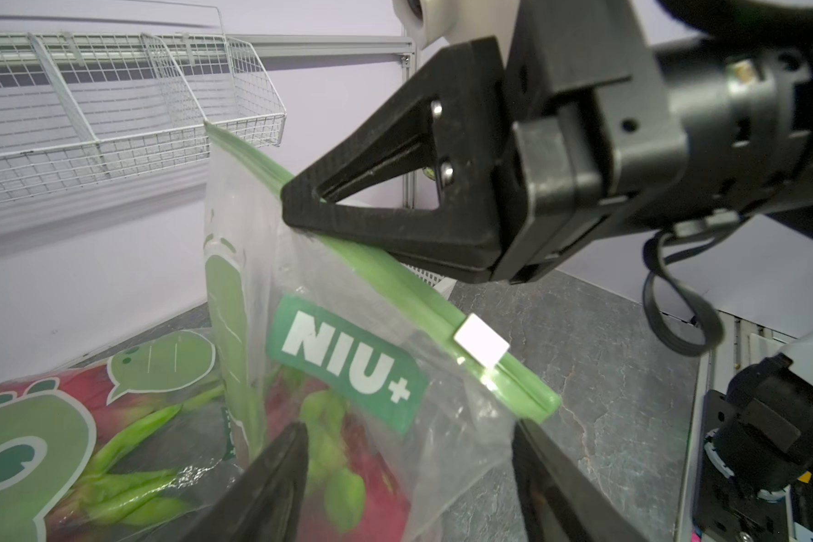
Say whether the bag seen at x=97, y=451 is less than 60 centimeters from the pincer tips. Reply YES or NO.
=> YES
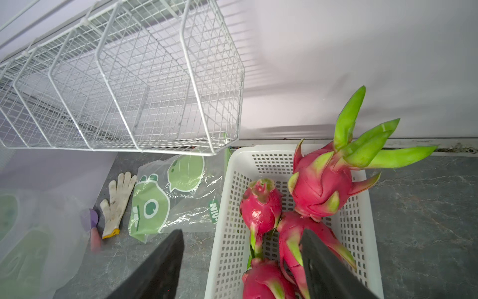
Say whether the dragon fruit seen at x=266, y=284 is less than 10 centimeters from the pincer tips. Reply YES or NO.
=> NO
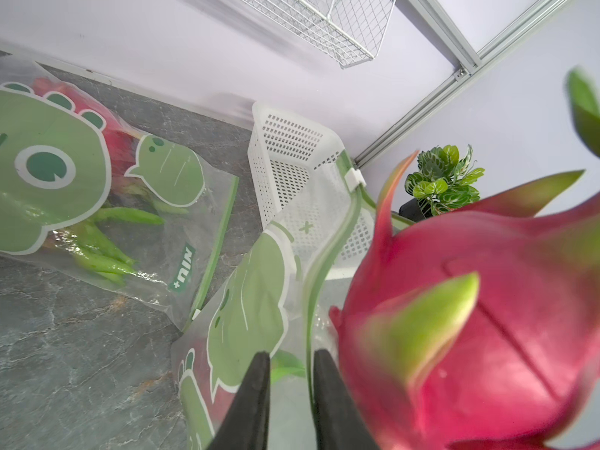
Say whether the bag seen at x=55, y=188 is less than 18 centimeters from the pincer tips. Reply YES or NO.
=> NO
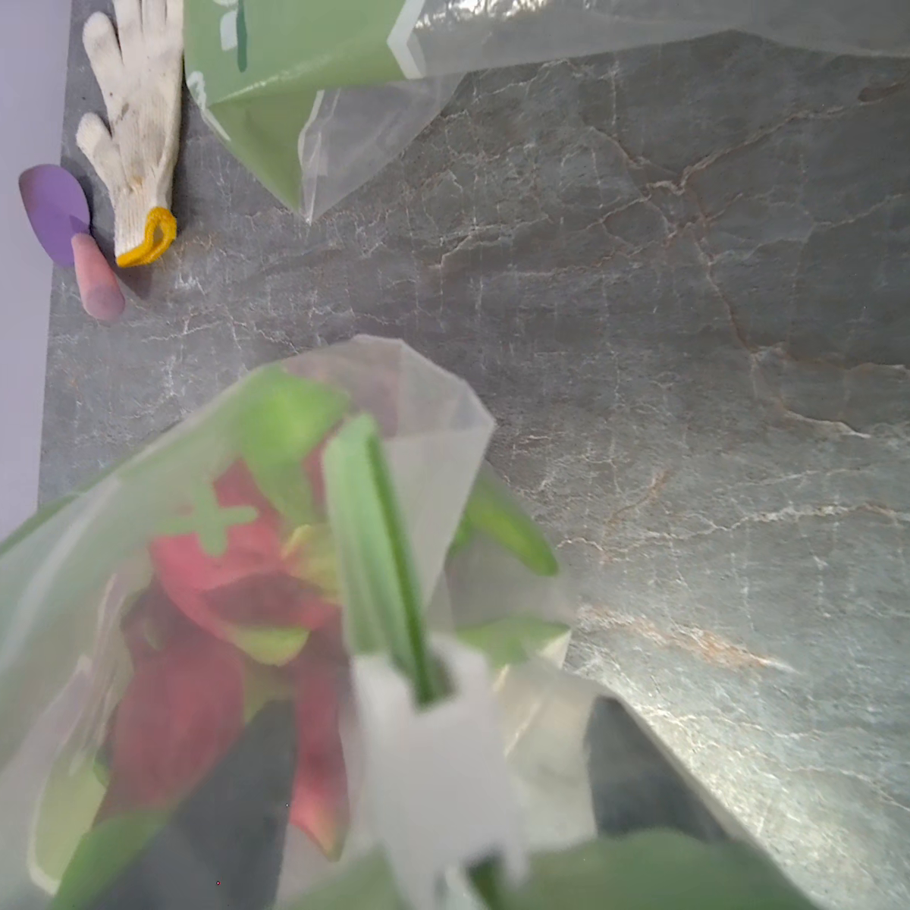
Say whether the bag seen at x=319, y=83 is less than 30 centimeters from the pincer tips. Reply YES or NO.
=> YES
